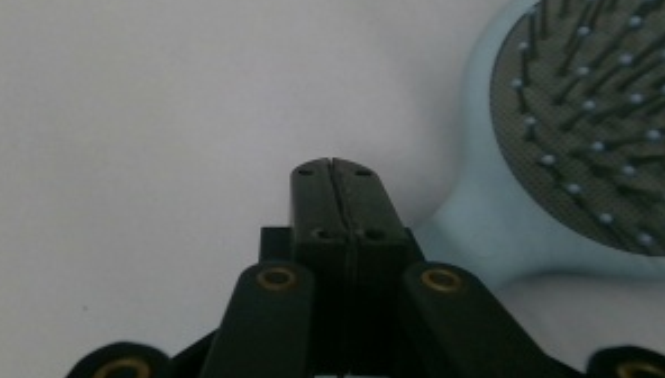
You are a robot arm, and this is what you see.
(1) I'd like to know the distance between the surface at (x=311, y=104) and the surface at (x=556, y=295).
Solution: about 0.077 m
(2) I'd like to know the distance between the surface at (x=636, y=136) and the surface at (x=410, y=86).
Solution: about 0.060 m
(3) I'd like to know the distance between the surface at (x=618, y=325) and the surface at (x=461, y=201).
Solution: about 0.057 m
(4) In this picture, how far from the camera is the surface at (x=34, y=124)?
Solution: about 0.143 m
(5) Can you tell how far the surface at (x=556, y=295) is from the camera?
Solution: about 0.120 m
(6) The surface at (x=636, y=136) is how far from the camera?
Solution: about 0.087 m
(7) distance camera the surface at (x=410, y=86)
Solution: about 0.136 m
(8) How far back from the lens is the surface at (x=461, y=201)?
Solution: about 0.097 m
